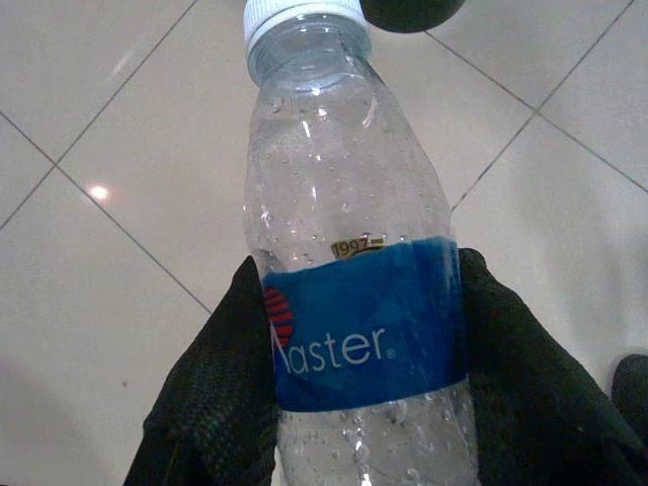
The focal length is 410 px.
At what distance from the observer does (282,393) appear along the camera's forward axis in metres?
0.073

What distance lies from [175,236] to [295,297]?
588 millimetres

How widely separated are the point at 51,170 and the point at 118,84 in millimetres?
175

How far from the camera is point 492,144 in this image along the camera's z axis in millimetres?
575

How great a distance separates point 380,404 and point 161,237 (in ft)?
1.997

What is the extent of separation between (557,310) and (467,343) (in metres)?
0.552

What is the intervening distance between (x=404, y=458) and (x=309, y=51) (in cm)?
7.9

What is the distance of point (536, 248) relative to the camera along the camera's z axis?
0.557m

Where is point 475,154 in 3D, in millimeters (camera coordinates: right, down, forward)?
(209, -127, 575)

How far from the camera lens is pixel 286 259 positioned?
3.00 inches

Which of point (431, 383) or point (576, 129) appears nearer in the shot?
point (431, 383)

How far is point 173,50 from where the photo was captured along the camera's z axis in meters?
0.641

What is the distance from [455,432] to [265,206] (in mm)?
55

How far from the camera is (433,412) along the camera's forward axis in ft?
0.230

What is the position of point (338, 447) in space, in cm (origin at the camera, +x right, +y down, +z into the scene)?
(0.2, 3.5, 7.1)

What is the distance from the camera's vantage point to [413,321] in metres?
0.070

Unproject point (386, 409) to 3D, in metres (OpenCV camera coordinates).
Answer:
(0.010, 0.028, 0.069)

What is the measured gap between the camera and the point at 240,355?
0.068 meters

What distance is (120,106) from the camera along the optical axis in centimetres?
64.3

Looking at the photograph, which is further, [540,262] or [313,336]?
[540,262]

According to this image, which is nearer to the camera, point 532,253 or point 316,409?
point 316,409
